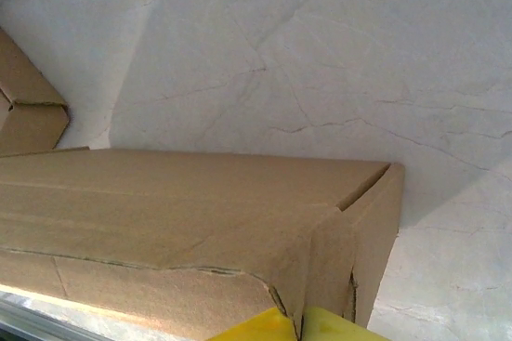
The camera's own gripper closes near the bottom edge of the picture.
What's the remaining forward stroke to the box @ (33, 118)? 25.8 cm
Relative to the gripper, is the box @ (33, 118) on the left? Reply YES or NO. YES
